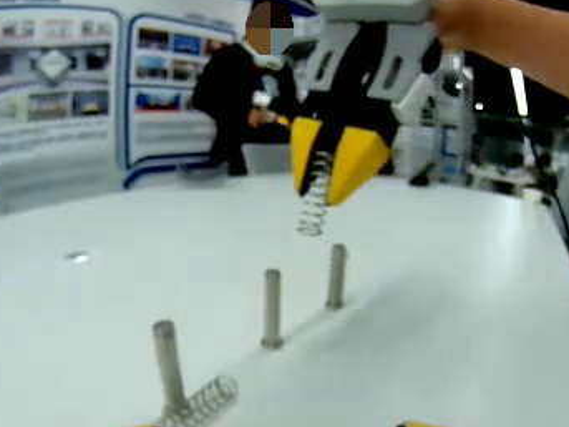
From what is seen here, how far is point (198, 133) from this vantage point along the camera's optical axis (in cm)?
249.7

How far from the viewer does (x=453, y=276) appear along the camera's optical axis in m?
0.39

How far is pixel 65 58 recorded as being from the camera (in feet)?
5.47

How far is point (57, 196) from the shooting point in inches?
34.83

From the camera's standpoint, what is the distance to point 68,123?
177.4cm

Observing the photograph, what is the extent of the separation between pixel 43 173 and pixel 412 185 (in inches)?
51.21

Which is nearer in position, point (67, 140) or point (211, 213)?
point (211, 213)

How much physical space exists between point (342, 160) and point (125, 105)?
87.86 inches

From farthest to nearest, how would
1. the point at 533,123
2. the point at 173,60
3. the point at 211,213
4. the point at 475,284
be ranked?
the point at 533,123
the point at 173,60
the point at 211,213
the point at 475,284

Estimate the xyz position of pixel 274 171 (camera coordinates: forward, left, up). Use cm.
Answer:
(146.3, 4.1, 17.4)

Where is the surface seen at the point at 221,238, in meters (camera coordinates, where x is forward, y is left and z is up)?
(0.524, 0.095, -0.037)

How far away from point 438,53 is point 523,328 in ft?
0.82

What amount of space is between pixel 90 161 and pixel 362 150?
3.353 ft

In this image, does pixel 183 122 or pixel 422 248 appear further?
pixel 183 122

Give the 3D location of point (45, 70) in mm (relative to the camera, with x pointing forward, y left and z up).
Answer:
(1591, 1362, 896)

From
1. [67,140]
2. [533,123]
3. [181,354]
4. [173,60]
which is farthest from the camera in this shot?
[533,123]

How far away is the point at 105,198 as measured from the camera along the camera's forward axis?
91.5cm

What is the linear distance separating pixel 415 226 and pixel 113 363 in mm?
586

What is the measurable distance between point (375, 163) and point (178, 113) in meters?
2.40

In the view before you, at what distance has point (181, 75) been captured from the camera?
7.616 feet

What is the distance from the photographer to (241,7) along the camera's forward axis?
8.474 ft

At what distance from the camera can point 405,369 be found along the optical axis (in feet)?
0.70

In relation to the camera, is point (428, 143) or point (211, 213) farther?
point (428, 143)
